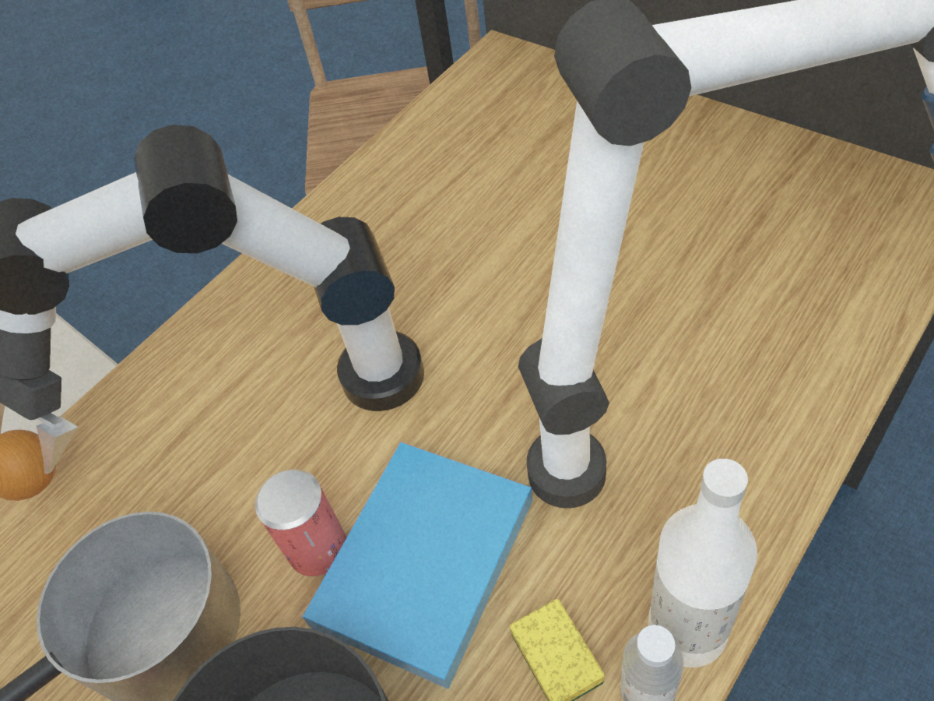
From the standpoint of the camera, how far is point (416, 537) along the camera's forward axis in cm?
89.6

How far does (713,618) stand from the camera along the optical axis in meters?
0.713

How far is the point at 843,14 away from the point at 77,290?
87.86 inches

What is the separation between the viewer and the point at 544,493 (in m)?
0.918

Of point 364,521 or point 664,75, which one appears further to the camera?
point 364,521

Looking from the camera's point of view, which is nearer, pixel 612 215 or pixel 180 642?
pixel 612 215

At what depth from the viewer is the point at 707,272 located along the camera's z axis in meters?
1.109

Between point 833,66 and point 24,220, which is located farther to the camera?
point 833,66

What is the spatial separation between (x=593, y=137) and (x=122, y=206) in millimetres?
431

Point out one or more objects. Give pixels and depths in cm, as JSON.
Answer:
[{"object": "bottle", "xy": [651, 666], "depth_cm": 70.0}]

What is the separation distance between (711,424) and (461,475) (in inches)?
11.42

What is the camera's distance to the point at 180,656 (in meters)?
0.801

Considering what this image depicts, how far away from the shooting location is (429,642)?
0.828m

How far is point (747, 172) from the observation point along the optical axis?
1.211 m

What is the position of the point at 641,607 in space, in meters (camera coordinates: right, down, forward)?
(0.174, 0.256, 0.856)

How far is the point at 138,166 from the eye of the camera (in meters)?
0.762

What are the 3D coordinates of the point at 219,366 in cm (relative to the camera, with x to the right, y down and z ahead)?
(-31.9, 2.1, 110.8)

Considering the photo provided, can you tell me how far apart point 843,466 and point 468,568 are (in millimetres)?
416
